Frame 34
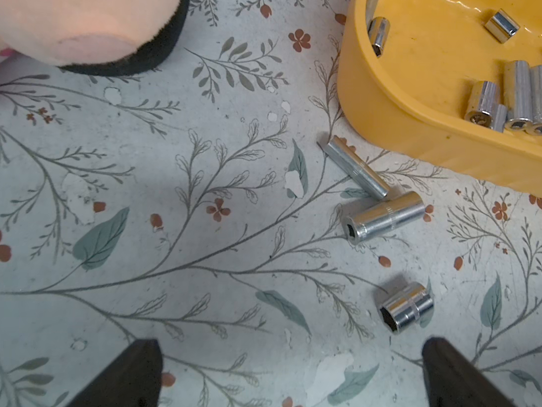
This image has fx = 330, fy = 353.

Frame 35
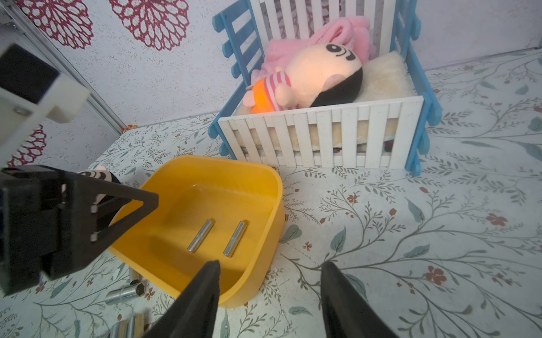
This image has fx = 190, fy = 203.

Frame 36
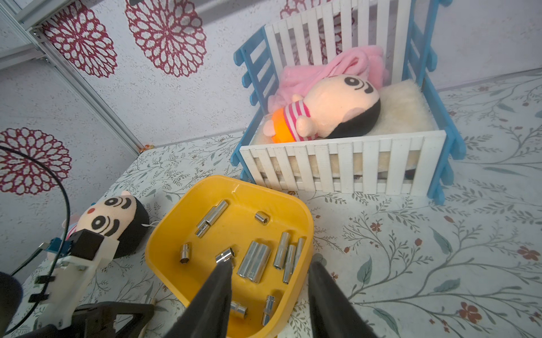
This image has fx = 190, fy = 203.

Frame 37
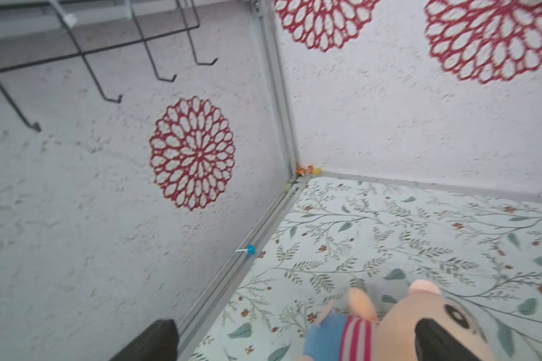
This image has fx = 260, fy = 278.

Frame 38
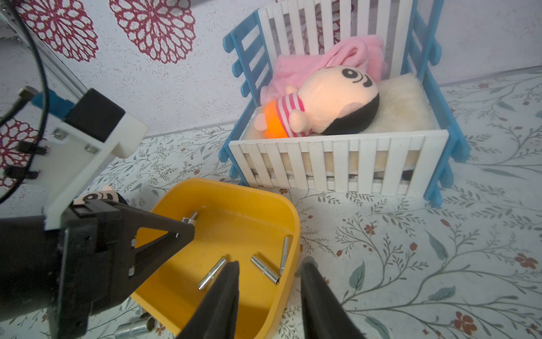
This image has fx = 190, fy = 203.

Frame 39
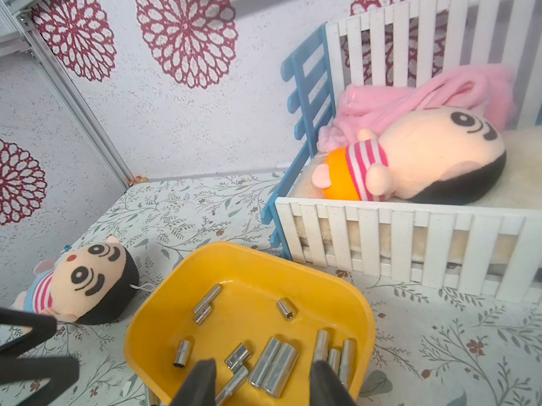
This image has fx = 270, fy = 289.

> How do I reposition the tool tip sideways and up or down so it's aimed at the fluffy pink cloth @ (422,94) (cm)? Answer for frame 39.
Translate 20.1 cm to the right and 7.0 cm up.
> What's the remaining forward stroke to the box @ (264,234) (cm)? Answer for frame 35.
Around 8.1 cm to go.
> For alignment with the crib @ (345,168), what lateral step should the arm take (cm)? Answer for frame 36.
My estimate is 11.2 cm to the right.
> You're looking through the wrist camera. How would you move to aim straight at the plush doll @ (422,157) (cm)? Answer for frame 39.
Needs 15.4 cm to the right and 2.4 cm up to point at the plush doll @ (422,157).
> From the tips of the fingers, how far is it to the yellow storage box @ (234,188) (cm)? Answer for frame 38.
My estimate: 20.2 cm.
